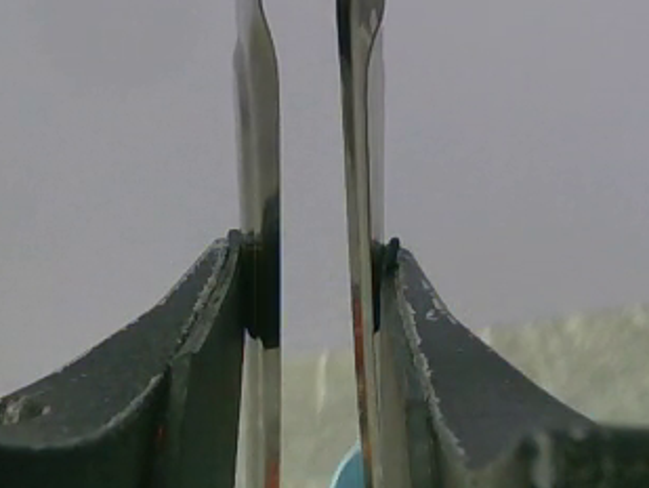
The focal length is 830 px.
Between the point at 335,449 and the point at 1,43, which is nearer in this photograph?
the point at 1,43

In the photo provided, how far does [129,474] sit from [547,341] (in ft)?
2.31

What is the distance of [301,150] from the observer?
58.2cm

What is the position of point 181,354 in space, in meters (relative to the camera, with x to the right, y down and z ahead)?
(-0.016, 0.012, 0.095)

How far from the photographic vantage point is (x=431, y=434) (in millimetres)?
71

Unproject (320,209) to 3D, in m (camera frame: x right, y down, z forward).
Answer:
(-0.003, -0.027, 0.618)

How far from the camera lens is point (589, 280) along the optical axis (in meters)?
0.75

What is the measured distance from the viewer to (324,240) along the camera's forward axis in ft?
2.08

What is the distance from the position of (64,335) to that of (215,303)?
1.761 feet

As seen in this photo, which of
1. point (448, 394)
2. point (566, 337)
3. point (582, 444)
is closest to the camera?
point (582, 444)

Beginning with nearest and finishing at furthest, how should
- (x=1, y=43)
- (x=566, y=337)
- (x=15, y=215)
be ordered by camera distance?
(x=1, y=43)
(x=15, y=215)
(x=566, y=337)

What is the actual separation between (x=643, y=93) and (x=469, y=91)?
0.15 metres

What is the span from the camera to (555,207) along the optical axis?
684 millimetres

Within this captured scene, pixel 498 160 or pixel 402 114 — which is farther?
pixel 498 160

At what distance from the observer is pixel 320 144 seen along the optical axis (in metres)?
0.58

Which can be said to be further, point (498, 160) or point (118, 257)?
point (498, 160)

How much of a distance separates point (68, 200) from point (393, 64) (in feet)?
0.79

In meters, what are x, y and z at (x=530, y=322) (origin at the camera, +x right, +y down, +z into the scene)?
(0.188, 0.071, 0.752)

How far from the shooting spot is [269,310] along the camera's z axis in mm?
140

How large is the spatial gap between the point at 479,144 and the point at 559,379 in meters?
0.22

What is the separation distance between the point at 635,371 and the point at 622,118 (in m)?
0.22

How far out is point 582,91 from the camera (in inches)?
24.39

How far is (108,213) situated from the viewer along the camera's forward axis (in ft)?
1.87
